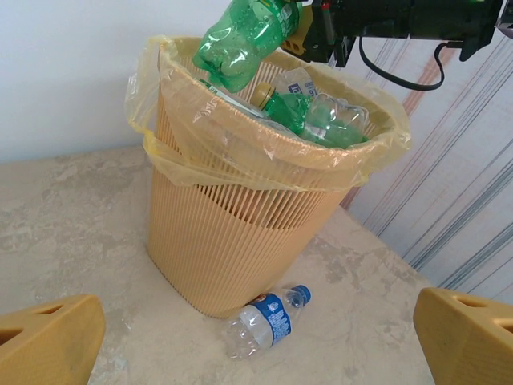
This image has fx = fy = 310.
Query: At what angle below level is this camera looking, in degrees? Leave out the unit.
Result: 35
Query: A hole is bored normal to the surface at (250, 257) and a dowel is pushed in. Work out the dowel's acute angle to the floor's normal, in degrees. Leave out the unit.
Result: 85
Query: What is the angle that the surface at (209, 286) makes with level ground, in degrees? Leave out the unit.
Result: 86
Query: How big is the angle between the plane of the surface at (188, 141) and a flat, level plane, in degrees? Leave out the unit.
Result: 75
